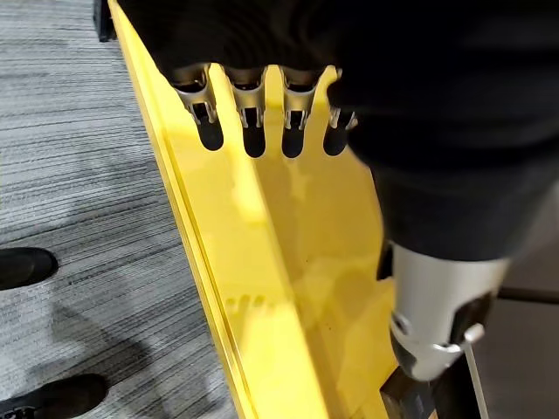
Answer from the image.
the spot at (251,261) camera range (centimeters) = 42.6
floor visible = Y
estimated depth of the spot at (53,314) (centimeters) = 44.8
